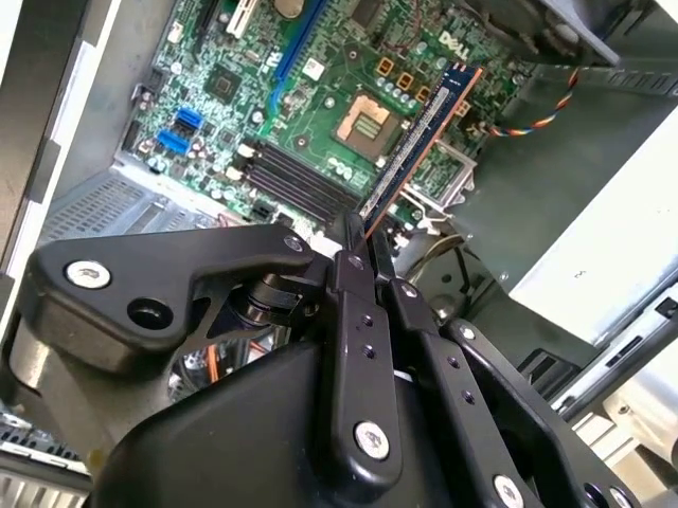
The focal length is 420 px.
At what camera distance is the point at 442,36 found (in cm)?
30.9

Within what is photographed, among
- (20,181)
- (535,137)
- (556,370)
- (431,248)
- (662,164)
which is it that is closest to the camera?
(20,181)

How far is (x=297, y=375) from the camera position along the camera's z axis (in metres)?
0.078

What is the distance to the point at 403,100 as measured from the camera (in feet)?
1.048

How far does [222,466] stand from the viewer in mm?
56

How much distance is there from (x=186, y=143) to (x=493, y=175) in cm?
23.8

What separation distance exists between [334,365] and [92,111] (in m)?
0.248

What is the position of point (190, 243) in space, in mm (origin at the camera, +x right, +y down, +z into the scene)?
(-31, -2, 88)

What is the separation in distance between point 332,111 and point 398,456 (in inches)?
11.79

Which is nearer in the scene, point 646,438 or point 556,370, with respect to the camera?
point 556,370

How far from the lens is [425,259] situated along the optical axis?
391mm

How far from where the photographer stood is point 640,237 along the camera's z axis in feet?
0.769

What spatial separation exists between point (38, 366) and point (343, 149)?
29.6cm

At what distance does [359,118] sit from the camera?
1.082 ft

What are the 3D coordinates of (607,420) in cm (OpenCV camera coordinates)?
(34.3, 21.3, 52.8)

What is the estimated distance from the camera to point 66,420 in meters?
0.067

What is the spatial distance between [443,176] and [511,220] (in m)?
0.094

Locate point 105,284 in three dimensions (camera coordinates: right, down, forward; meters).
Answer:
(-0.038, 0.005, 0.068)

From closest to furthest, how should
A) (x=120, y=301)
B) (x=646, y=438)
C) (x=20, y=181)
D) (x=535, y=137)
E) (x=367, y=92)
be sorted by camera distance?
(x=120, y=301), (x=20, y=181), (x=535, y=137), (x=367, y=92), (x=646, y=438)

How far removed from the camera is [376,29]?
0.305 meters

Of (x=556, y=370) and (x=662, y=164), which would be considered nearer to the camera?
(x=662, y=164)

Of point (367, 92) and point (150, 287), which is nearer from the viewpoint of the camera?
point (150, 287)
